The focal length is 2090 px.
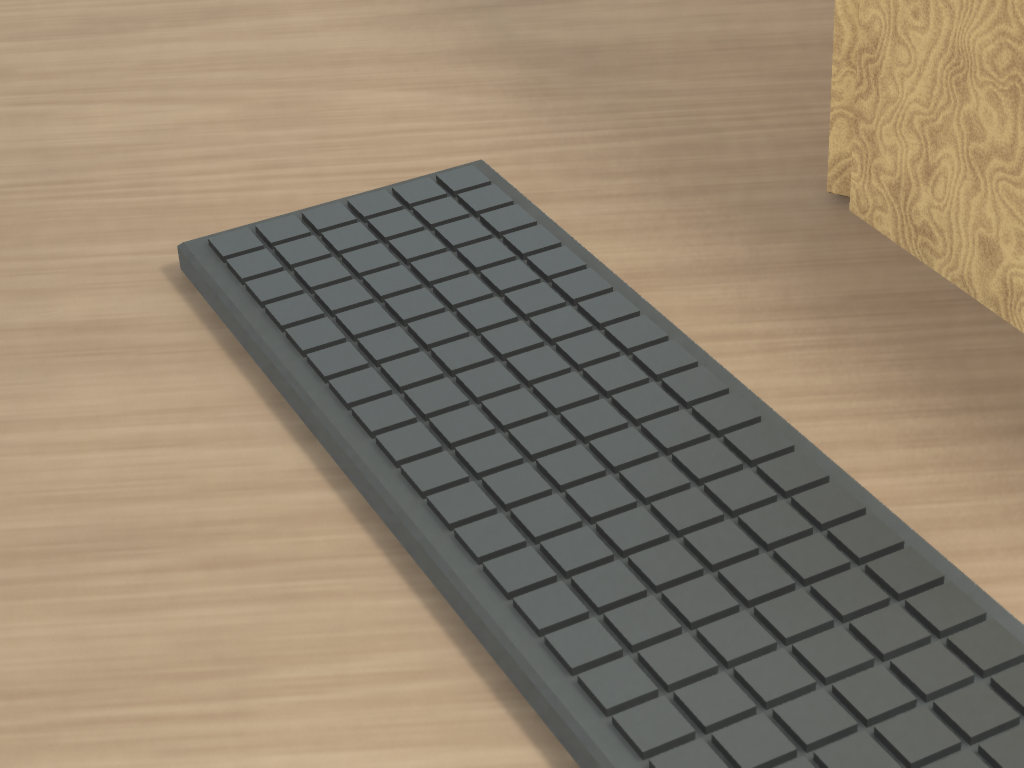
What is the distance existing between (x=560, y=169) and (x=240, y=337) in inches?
6.86

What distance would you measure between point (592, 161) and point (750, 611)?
31.0cm

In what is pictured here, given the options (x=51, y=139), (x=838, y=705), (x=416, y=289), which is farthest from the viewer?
(x=51, y=139)

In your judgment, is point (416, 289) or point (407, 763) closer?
point (407, 763)

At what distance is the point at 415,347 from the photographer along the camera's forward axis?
27.98 inches

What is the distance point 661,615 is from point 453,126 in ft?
1.170

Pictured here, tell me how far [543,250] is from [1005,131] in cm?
17.0

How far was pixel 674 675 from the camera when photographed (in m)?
0.565

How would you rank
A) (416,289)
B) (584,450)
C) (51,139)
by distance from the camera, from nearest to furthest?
(584,450), (416,289), (51,139)

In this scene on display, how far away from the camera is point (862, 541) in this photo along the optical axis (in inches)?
24.03

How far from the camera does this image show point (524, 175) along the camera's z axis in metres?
0.849

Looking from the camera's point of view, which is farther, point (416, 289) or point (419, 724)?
point (416, 289)

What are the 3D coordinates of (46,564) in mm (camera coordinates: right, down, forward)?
(-144, 56, 647)

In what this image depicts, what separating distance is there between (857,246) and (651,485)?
19.3 cm

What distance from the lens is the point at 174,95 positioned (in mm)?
928

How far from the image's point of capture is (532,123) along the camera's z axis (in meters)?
0.889

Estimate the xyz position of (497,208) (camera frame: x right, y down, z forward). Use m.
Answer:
(-0.006, -0.067, 0.794)

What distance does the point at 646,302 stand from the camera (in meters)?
0.734

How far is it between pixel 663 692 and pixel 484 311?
204 mm

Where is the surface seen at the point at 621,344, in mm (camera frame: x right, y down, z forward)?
(37, -13, 708)

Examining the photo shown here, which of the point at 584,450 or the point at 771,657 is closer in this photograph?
the point at 771,657

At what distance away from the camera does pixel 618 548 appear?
2.015ft

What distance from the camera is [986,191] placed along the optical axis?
2.389ft
